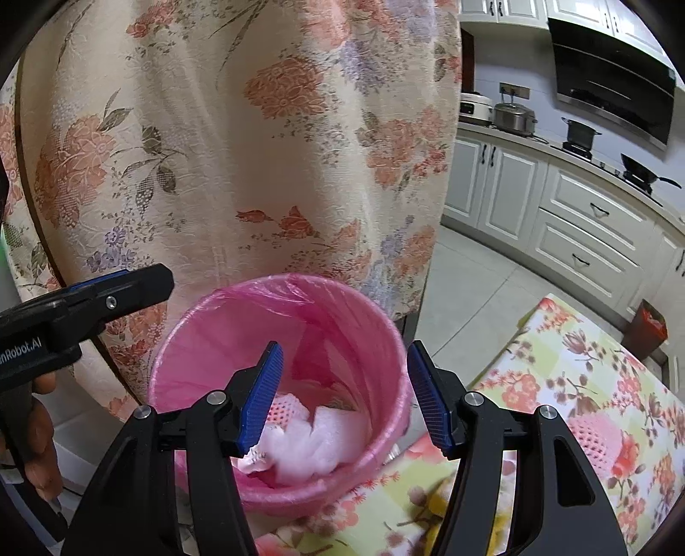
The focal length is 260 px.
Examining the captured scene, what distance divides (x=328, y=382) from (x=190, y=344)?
0.730 ft

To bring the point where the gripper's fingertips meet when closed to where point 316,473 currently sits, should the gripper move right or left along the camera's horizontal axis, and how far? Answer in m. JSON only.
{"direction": "left", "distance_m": 0.030}

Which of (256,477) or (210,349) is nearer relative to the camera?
(256,477)

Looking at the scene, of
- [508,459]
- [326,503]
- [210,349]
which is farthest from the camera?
[210,349]

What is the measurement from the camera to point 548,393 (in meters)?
0.22

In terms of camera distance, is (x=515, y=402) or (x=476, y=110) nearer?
(x=515, y=402)

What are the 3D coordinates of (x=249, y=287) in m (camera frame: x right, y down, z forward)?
(-0.106, 0.005, 0.284)

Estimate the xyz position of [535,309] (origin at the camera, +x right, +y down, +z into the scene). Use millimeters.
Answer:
(307, 42, 340)

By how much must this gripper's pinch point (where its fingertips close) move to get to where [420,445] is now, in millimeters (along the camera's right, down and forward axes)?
(71, 117, 79)

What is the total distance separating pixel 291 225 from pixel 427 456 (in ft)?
0.93

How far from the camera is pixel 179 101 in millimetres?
168

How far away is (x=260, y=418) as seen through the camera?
0.08 metres

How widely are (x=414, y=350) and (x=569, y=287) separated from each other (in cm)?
171.1

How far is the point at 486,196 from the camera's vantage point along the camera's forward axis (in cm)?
144.4

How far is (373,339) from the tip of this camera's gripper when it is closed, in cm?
14.0

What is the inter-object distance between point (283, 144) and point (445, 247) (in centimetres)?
157.7

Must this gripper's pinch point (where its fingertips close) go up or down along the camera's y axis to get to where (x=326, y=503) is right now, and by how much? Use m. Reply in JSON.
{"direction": "down", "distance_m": 0.126}

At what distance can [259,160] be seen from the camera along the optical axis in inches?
9.66

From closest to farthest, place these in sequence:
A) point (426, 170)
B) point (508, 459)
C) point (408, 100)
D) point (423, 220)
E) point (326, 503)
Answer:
point (326, 503), point (508, 459), point (408, 100), point (426, 170), point (423, 220)

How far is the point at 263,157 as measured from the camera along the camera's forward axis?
9.59 inches

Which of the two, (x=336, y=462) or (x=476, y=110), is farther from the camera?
(x=476, y=110)

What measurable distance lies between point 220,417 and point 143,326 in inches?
8.81

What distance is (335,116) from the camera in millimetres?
237

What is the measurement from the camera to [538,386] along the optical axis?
23.5 cm

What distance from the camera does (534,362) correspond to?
263mm

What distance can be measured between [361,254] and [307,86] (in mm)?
231

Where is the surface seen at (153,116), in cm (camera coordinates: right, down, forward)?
(-17.7, -15.4, 15.9)
